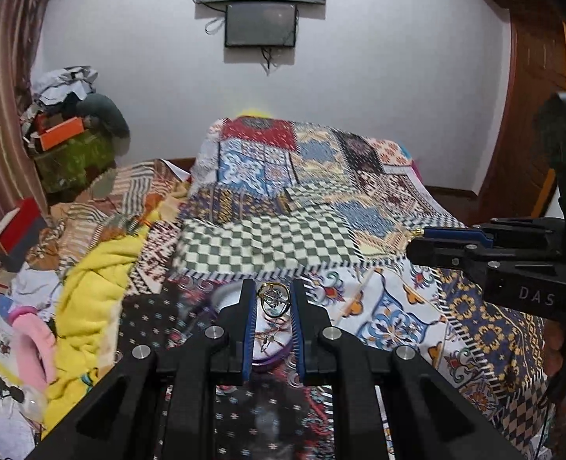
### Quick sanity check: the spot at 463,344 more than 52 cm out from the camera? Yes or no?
No.

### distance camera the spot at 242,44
Approximately 102.8 cm.

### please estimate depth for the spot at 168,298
Approximately 25.8 cm.

